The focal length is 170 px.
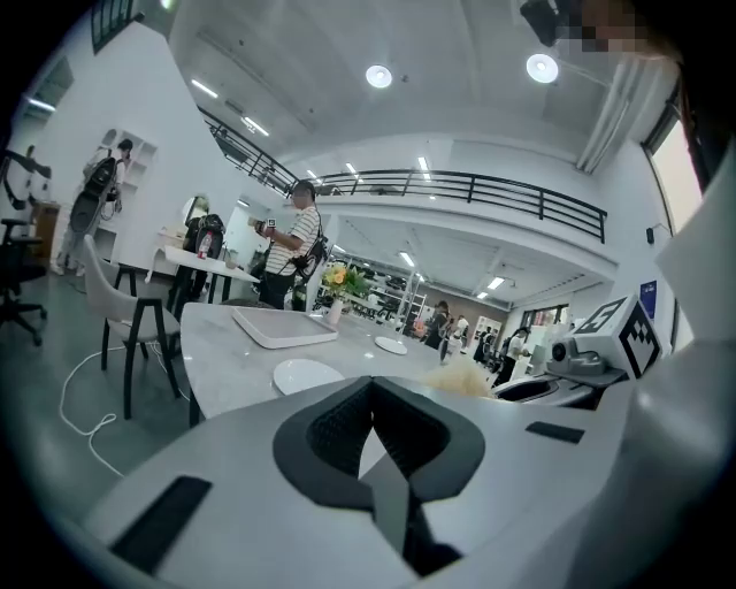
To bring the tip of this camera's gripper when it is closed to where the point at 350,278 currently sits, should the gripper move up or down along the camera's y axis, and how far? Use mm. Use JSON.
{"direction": "up", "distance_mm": 119}

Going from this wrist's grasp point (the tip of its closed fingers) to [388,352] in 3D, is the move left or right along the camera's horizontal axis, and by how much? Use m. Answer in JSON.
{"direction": "right", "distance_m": 0.069}

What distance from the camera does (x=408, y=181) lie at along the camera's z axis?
9.984 ft

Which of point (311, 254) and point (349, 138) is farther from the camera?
point (349, 138)

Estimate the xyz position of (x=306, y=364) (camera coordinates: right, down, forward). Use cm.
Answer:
(-14.3, 16.2, 36.8)

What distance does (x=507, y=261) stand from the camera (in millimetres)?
2946

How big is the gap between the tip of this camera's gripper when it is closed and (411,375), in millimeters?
475

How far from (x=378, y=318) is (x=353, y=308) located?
69.5 cm

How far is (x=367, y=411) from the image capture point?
0.095 metres

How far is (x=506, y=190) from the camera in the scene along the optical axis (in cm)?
223.5

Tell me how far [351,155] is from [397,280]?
11.842 ft

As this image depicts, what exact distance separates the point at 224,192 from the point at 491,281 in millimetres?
5920

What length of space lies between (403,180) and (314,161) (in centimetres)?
301.7

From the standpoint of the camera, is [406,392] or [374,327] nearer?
[406,392]

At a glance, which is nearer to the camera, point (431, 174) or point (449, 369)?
point (449, 369)

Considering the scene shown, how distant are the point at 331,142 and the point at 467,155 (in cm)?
339.8

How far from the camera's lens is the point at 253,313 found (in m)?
0.522

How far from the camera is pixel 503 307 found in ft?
12.966

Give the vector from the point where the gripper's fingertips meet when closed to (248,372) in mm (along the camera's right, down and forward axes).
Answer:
(-228, 92, 156)

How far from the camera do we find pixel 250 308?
54.2 centimetres

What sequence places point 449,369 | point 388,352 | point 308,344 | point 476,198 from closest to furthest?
point 449,369 → point 308,344 → point 388,352 → point 476,198

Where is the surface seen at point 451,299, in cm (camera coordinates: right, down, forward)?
(231.9, 18.7, 464.3)

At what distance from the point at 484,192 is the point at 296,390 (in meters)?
3.537

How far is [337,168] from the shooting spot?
427.0cm

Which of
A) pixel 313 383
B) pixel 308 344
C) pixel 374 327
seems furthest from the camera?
pixel 374 327

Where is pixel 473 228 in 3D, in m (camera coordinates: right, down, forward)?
(1.599, -0.998, 2.357)

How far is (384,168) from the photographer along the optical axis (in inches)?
142.38
